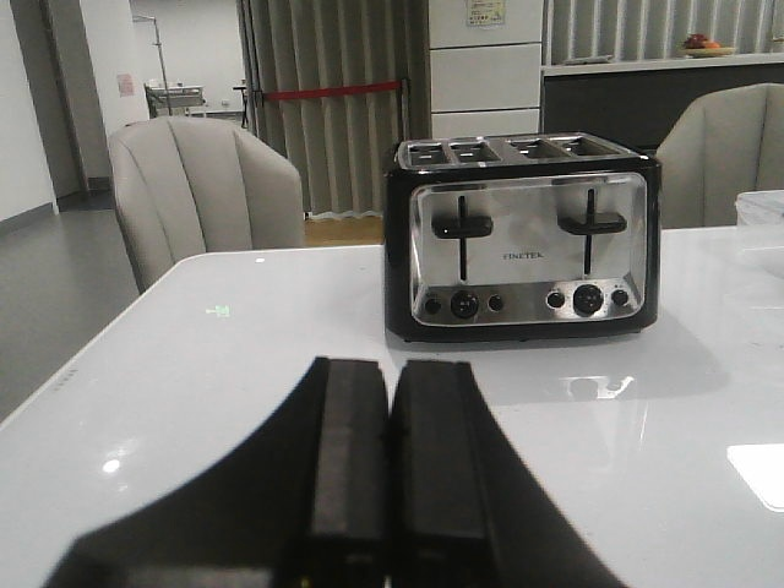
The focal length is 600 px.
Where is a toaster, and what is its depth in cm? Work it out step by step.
Location: (526, 237)
Opposite edges: (385, 238), (659, 235)
Size in pixels = sqrt((659 - 385)**2 + (238 - 235)**2) = 274 px
Real size ~ 25.0 cm
Distance = focal length * real size / size in pixels = 600 * 25.0 / 274 = 54.7 cm
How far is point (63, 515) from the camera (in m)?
0.389
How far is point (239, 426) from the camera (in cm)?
47.4
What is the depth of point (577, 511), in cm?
36.9
